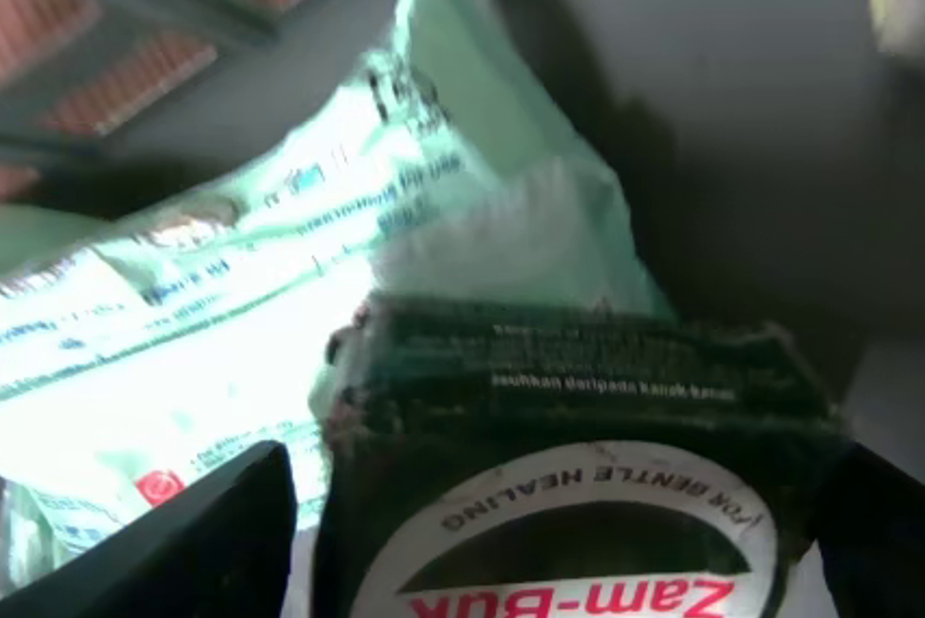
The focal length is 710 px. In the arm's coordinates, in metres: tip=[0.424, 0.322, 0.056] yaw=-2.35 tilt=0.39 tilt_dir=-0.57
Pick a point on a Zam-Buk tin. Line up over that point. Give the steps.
Zam-Buk tin: pixel (564, 387)
Spot straight below the gripper: (542, 484)
Offset right in the picture ≈ 0.004 m
Offset up in the picture ≈ 0.019 m
Picture right, in the arm's axes = (cos(yaw), sin(yaw)) = (cos(-2.35), sin(-2.35)) = (-0.703, -0.711)
Picture up, in the arm's axes = (-sin(yaw), cos(yaw)) = (0.711, -0.703)
Move = offset right · picture right + offset up · picture up = 0.004 · (-0.703, -0.711) + 0.019 · (0.711, -0.703) = (0.011, -0.016) m
Target = tip + move = (0.424, 0.322) + (0.011, -0.016) = (0.435, 0.306) m
Length of the move = √(0.011² + (-0.016)²) = 0.019 m
Lined up to begin with (within 0.02 m)? 0.019 < 0.02, so yes
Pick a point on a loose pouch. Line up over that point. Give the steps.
Loose pouch: pixel (111, 319)
Spot straight below the gripper: (542, 484)
Offset right in the picture ≈ -0.057 m
Offset up in the picture ≈ 0.022 m
Picture right, in the arm's axes = (cos(yaw), sin(yaw)) = (cos(-2.35), sin(-2.35)) = (-0.703, -0.711)
Picture up, in the arm's axes = (-sin(yaw), cos(yaw)) = (0.711, -0.703)
Move = offset right · picture right + offset up · picture up = -0.057 · (-0.703, -0.711) + 0.022 · (0.711, -0.703) = (0.056, 0.025) m
Target = tip + move = (0.424, 0.322) + (0.056, 0.025) = (0.480, 0.347) m
Length of the move = √(0.056² + 0.025²) = 0.061 m
Lined up to begin with (within 0.02 m)? 0.061 ≥ 0.02, so no
